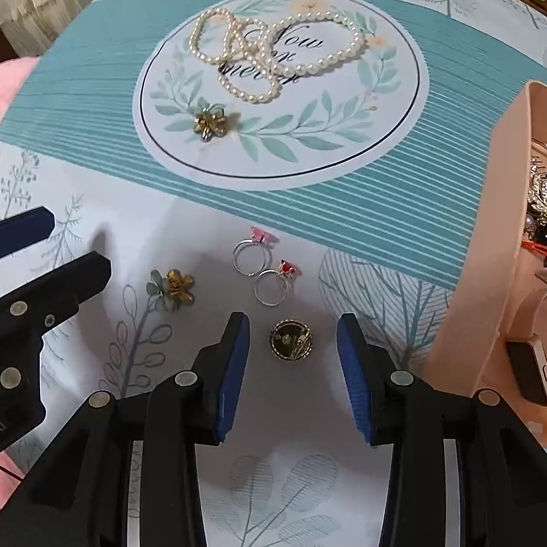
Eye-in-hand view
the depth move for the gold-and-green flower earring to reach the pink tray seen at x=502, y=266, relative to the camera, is closer
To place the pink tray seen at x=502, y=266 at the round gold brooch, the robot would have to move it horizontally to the left in the image.
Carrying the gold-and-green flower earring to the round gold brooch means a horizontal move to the right in the frame.
